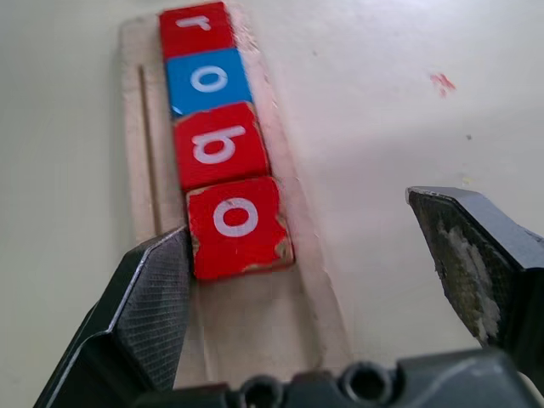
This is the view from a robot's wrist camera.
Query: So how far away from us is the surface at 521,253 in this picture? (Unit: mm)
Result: 60 millimeters
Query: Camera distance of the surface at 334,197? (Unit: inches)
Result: 5.1 inches
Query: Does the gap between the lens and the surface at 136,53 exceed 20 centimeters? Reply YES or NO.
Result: NO
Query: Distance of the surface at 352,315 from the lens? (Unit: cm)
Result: 11.1 centimeters
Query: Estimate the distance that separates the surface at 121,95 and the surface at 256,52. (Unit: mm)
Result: 60 millimeters
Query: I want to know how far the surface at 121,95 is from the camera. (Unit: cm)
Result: 14.0 centimeters
